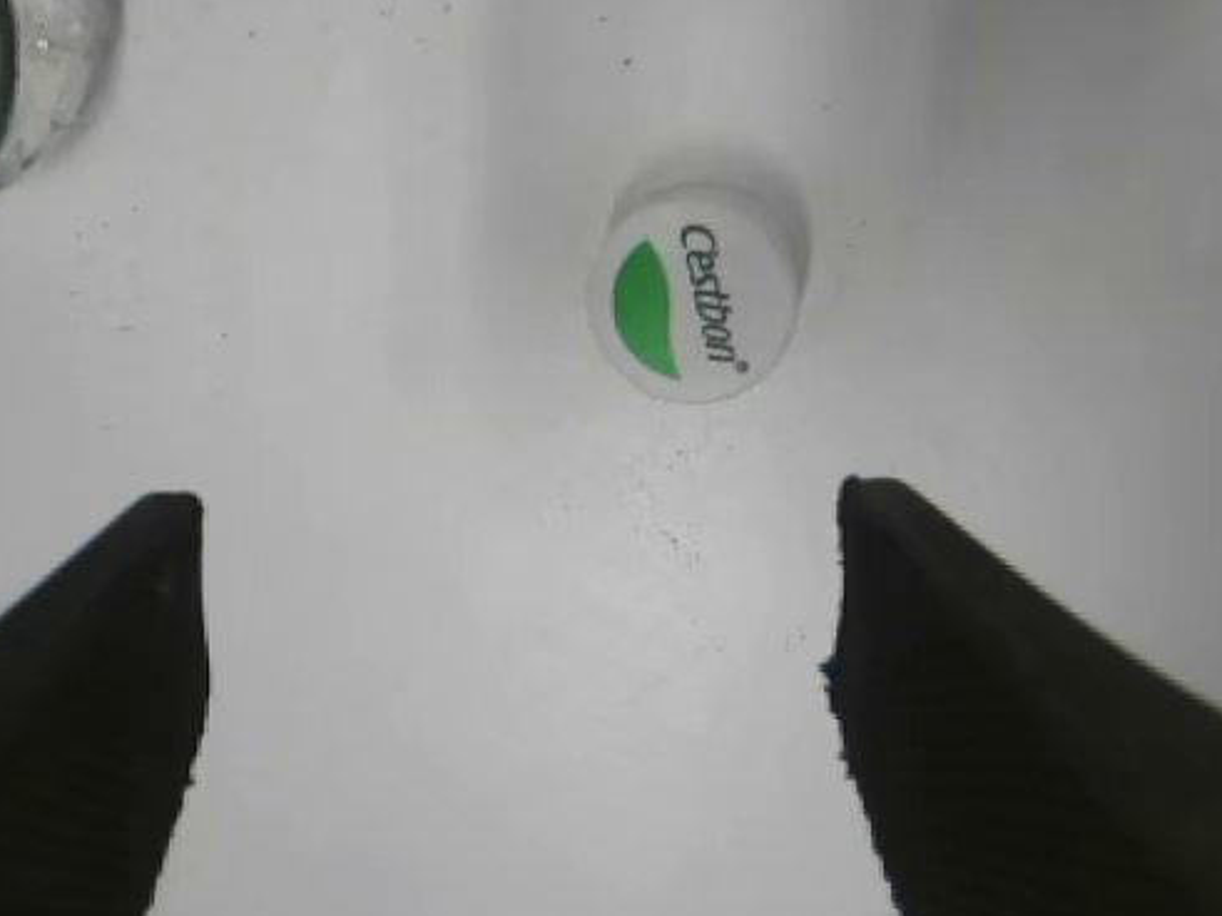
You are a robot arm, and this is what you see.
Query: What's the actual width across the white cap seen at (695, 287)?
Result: around 0.030 m
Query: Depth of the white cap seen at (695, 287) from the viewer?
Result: around 0.172 m
